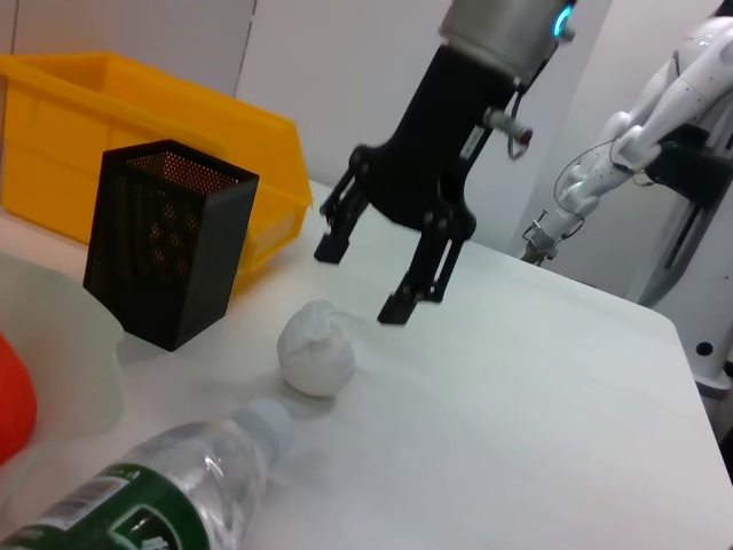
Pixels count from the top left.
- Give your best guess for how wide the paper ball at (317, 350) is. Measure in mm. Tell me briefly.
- Somewhere near 45 mm.
